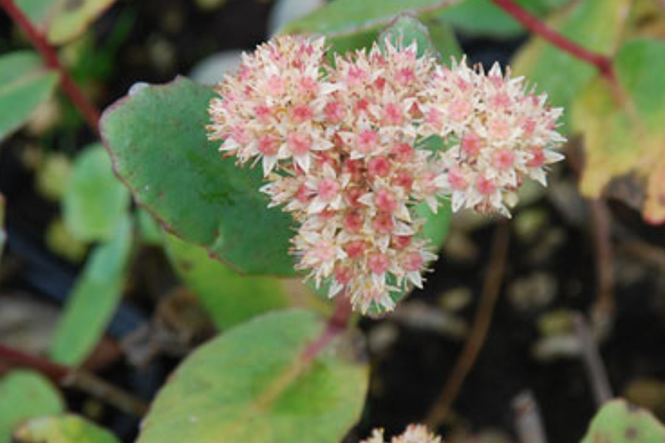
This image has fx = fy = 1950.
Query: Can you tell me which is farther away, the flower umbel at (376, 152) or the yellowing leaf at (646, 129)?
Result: the yellowing leaf
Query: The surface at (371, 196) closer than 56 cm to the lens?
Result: yes
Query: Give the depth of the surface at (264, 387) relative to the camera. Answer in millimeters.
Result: 329 mm
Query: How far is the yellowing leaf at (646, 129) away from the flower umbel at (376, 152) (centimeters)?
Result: 9 cm
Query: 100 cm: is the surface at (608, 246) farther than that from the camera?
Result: no
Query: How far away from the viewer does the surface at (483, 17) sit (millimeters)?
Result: 398 mm
